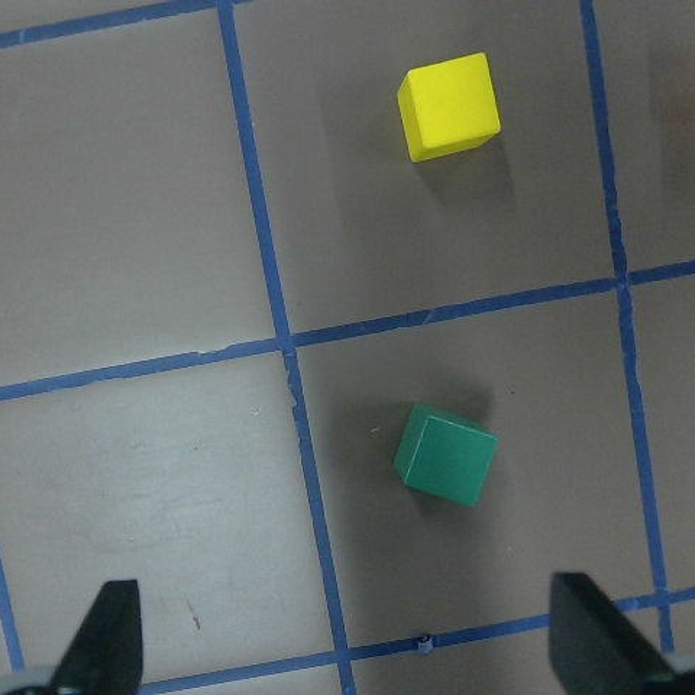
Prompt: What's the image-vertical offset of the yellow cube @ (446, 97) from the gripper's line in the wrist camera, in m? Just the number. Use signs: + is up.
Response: 0.186

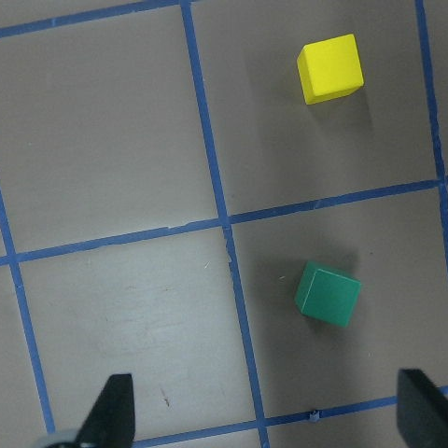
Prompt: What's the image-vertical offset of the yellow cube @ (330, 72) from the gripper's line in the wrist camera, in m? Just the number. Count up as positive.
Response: 0.177

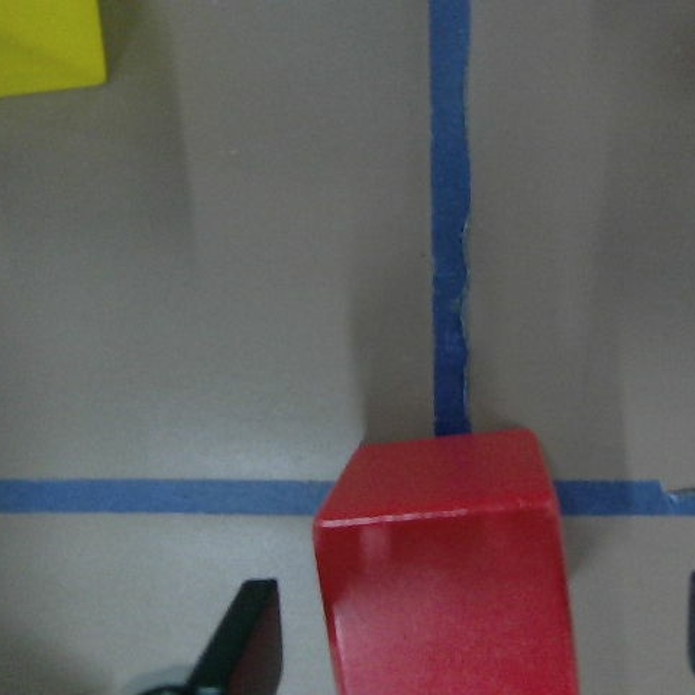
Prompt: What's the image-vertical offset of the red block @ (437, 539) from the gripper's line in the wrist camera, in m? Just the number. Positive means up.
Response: 0.024

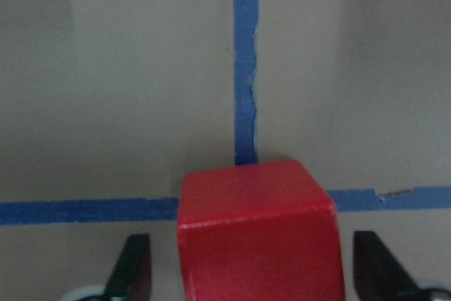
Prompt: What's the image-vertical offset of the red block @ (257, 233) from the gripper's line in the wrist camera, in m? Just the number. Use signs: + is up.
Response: 0.012

